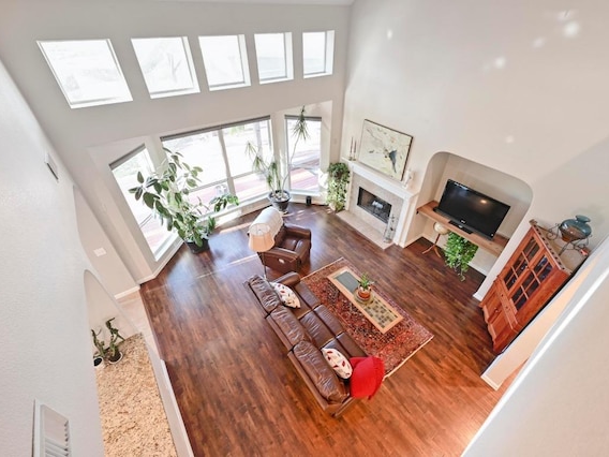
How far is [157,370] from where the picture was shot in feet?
11.8

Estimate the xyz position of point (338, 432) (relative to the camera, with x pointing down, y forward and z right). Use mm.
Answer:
(2766, 3787, 470)

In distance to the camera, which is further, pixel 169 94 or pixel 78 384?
pixel 169 94

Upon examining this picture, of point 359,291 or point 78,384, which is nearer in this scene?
point 78,384

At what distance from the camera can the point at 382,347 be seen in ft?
15.4

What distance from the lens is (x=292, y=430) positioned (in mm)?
3814

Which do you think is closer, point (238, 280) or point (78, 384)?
point (78, 384)

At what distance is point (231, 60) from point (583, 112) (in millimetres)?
5432

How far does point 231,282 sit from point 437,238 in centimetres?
475

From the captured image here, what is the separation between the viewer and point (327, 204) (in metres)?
7.85

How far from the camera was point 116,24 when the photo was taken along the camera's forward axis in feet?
12.9

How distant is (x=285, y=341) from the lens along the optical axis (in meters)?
4.03

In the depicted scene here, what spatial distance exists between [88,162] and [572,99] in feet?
22.2

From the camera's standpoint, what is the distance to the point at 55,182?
322 centimetres

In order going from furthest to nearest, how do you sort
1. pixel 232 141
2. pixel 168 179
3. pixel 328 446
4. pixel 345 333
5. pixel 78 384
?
pixel 232 141 > pixel 168 179 > pixel 345 333 > pixel 328 446 > pixel 78 384

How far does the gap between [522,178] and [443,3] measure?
9.57 ft

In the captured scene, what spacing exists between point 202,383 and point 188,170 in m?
4.08

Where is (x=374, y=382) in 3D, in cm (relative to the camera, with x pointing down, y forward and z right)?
(189, 342, 87)

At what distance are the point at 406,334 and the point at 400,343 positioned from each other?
23cm

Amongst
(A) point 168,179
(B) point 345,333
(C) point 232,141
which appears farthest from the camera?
(C) point 232,141

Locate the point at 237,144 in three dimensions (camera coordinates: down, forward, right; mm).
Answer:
(-1967, 6619, -1544)

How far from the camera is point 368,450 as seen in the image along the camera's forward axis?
3635 mm

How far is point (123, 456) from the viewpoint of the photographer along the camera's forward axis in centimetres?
260
